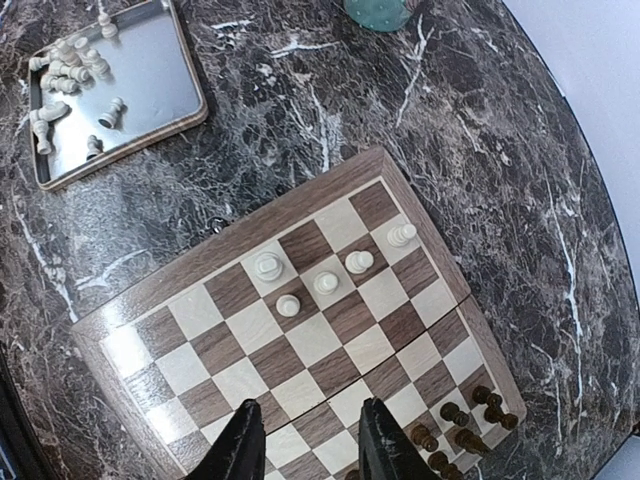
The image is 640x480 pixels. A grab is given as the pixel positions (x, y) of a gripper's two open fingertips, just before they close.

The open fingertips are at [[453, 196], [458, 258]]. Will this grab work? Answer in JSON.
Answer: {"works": false, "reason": "misses"}

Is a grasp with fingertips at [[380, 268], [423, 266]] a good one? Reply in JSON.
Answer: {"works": false, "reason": "misses"}

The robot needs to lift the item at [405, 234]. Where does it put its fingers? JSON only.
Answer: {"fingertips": [[388, 214], [407, 259]]}

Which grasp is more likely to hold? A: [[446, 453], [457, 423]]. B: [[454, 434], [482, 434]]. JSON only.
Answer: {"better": "B", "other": "slips"}

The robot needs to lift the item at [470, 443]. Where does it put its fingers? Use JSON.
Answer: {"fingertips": [[462, 421], [471, 459]]}

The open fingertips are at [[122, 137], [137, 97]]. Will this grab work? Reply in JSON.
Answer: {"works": false, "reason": "misses"}

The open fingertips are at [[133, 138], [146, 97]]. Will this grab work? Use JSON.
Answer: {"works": false, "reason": "misses"}

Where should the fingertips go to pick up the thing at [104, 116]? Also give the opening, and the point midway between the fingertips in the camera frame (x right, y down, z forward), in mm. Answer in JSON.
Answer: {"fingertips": [[97, 114], [130, 116]], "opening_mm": 35, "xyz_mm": [-177, -112, 259]}

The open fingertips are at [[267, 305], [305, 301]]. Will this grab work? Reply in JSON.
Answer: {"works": true}

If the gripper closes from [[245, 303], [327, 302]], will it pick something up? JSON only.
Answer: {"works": false, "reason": "blocked"}

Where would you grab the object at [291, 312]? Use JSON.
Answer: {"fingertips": [[253, 305], [319, 309]]}

